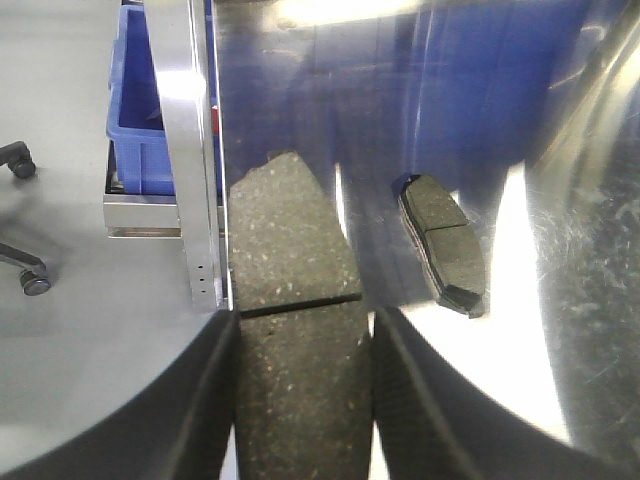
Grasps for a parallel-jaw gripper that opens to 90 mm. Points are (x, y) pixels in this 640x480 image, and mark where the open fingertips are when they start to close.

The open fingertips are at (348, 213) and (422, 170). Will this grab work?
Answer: No

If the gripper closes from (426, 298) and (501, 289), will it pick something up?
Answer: No

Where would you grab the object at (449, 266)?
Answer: [[403, 240], [480, 231]]

